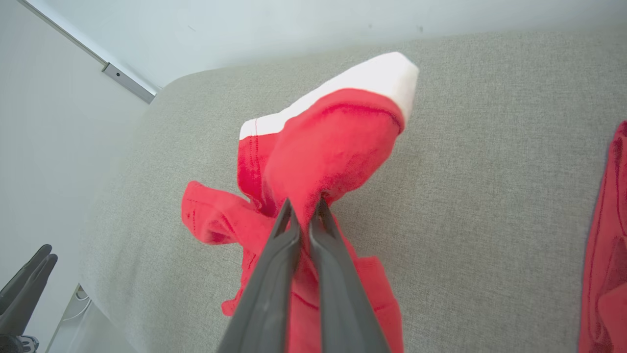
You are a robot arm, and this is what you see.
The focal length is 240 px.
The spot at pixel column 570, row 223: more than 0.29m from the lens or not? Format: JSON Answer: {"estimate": false}
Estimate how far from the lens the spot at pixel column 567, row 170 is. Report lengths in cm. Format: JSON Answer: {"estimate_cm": 16}
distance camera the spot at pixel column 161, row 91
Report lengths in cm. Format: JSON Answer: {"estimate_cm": 56}
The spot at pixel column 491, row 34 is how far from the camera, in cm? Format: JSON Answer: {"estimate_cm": 25}
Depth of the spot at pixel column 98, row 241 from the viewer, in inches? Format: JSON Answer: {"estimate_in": 16}
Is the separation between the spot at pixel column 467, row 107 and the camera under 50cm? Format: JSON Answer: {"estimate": true}
